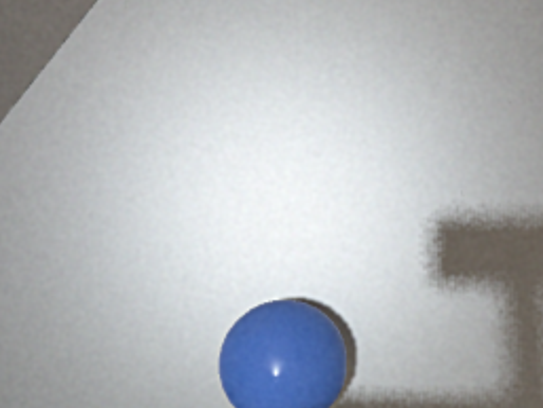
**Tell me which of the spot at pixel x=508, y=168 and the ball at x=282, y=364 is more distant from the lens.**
the spot at pixel x=508, y=168

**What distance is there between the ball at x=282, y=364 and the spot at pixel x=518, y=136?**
approximately 15.8 cm

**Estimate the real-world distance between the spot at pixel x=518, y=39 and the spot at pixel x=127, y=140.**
approximately 19.4 cm

